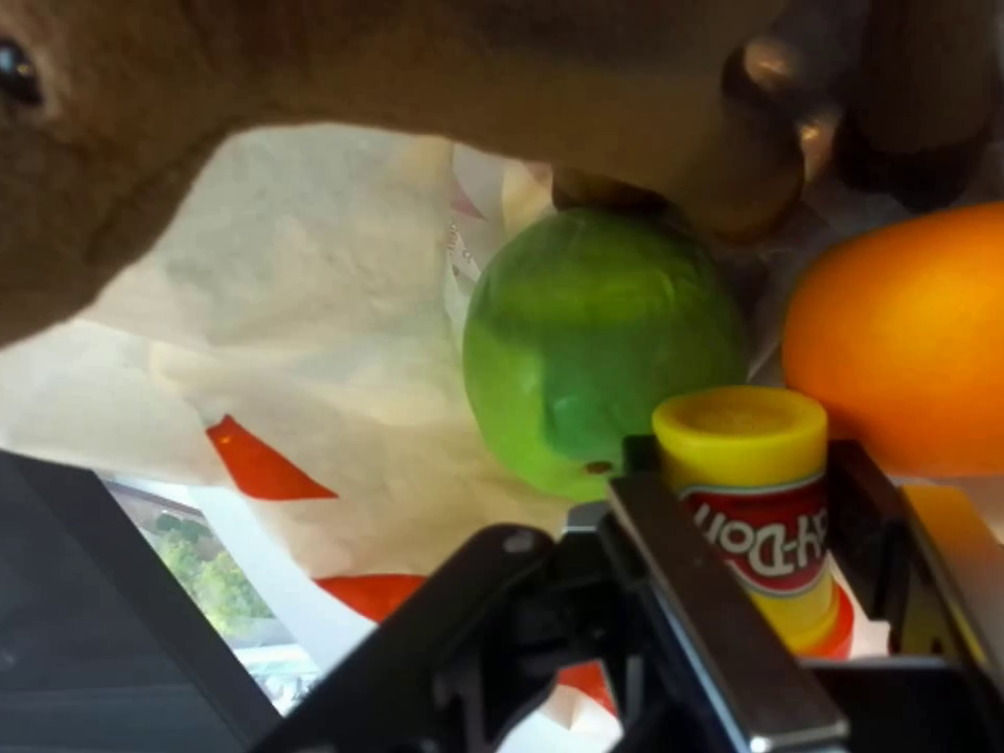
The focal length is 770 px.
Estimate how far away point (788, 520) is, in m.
0.145
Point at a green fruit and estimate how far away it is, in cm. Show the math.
Pixel: (590, 336)
Endpoints: (481, 432), (701, 248)
Span in pixels = sqrt((701 - 481)**2 + (432 - 248)**2) = 287 px
Real span ~ 6.8 cm
Distance from the camera = focal length * real span / span in pixels = 770 * 6.8 / 287 = 18.2 cm
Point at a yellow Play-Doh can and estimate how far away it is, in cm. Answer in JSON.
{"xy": [769, 529], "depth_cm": 14.5}
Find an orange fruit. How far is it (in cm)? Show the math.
Pixel: (974, 341)
Endpoints: (951, 209), (993, 473)
Span in pixels = sqrt((993 - 951)**2 + (473 - 209)**2) = 267 px
Real span ~ 5.3 cm
Distance from the camera = focal length * real span / span in pixels = 770 * 5.3 / 267 = 15.3 cm
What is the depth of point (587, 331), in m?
0.170
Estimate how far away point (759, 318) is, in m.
0.207
